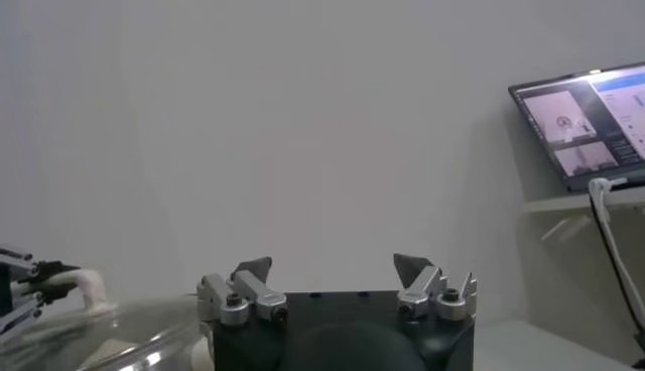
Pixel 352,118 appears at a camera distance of 662 millimetres.
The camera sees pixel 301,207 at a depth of 649 millimetres.
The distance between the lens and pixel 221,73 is 641 millimetres.
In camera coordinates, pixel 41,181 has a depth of 615 millimetres.
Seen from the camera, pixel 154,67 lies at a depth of 628 millimetres.
